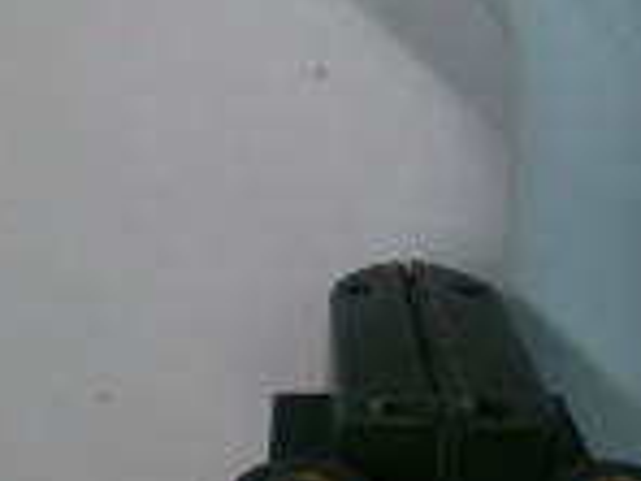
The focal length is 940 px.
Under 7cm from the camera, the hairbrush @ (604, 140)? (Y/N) N
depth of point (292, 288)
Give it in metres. Approx. 0.127m
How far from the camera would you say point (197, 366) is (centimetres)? Approx. 12.7cm
